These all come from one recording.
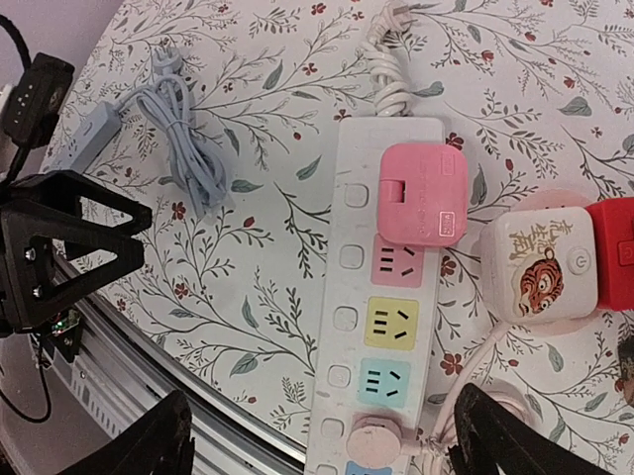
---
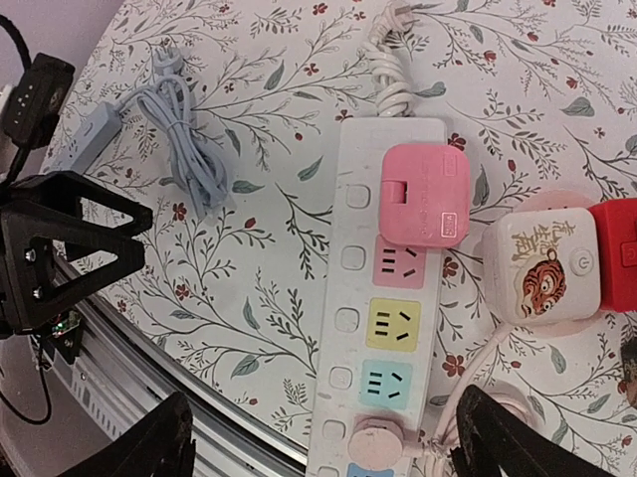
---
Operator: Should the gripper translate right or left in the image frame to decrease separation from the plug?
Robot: left
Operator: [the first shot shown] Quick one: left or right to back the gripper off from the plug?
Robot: right
